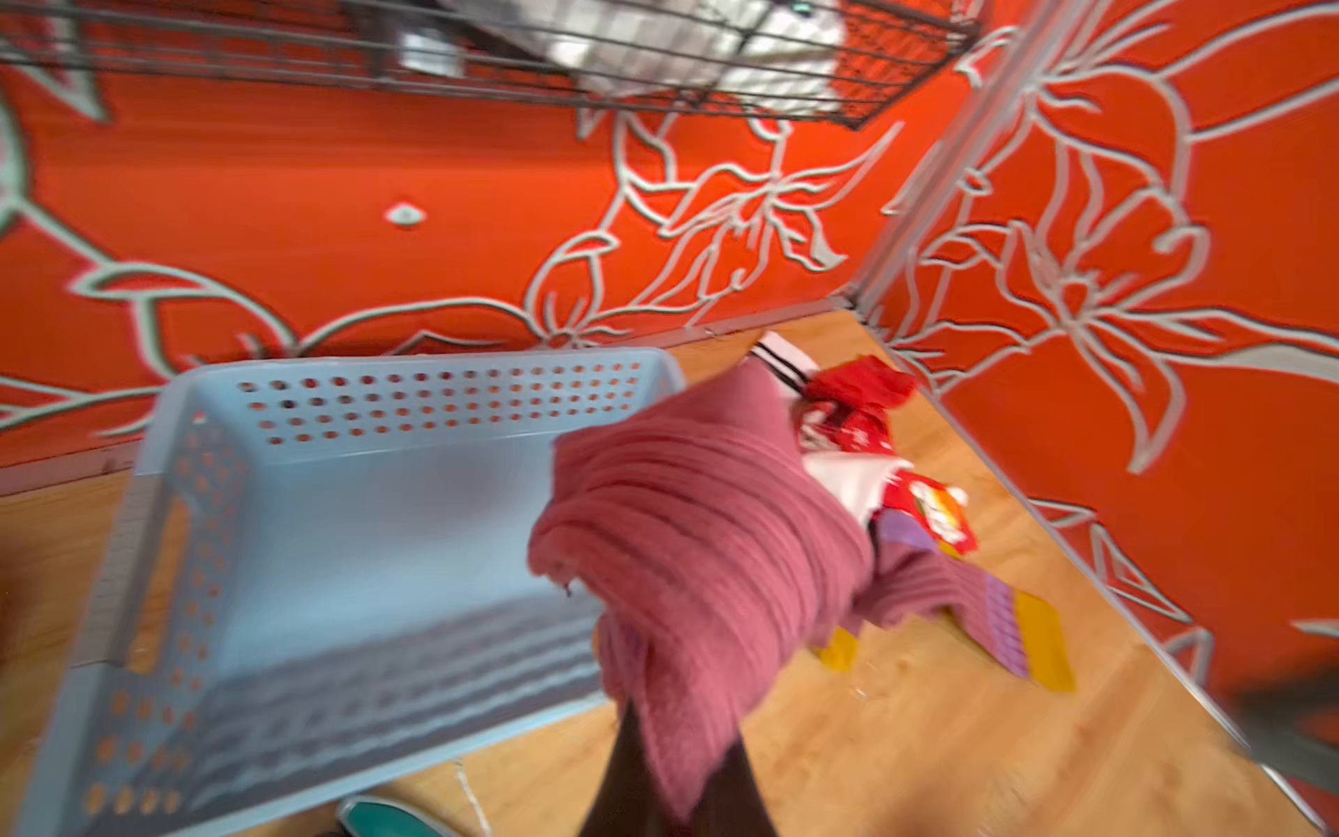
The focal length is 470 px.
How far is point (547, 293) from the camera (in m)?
0.410
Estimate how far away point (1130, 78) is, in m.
0.438
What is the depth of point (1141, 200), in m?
0.450
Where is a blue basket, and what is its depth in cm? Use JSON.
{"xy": [369, 643], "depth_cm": 27.1}
